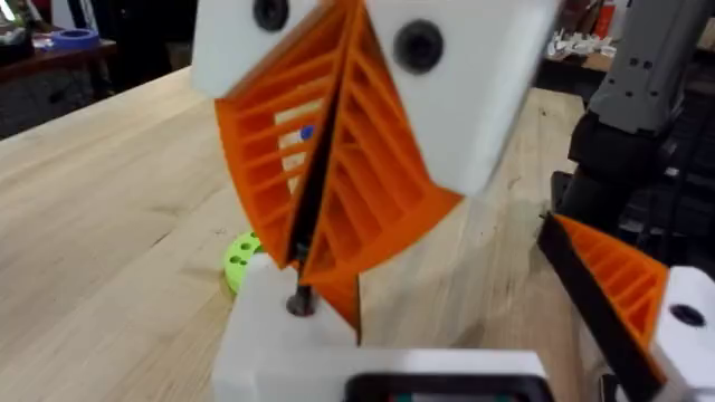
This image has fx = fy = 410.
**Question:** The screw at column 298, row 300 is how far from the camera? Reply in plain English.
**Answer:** 6.2 in.

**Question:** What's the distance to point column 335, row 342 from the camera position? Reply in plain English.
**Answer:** Depth: 5.7 in.

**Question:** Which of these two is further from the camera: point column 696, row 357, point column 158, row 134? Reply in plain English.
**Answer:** Point column 158, row 134.

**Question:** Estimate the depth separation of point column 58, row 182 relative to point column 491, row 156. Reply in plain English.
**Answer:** Depth difference is 14.8 in.

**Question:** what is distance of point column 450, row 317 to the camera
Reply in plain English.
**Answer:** Approximately 14.0 in.

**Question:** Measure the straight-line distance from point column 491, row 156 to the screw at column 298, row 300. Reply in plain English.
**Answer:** About 3.8 in.

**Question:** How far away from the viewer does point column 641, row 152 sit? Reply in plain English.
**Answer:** Close to 15.7 in.

